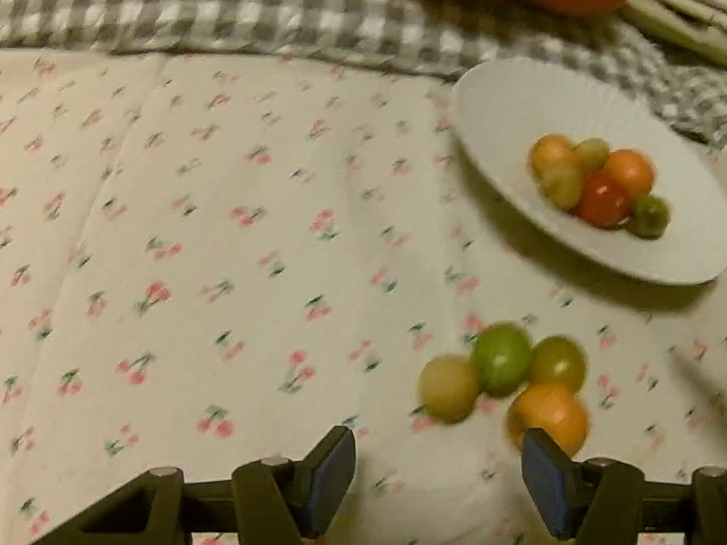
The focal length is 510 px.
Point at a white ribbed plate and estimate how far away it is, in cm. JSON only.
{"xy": [508, 103], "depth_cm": 32.9}
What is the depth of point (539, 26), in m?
0.385
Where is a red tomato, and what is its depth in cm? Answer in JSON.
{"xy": [603, 205], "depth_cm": 29.3}
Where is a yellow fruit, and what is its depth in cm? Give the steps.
Position in the image: (550, 407)
Edge pixels: (508, 411), (588, 423)
Span in the image = √((588 − 508)² + (423 − 411)²) = 81 px
Actual span ≈ 3.4 cm
Depth = focal length × actual span ÷ span in the image = 510 × 3.4 ÷ 81 = 21.4 cm
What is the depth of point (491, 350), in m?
0.219
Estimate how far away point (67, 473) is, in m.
0.152
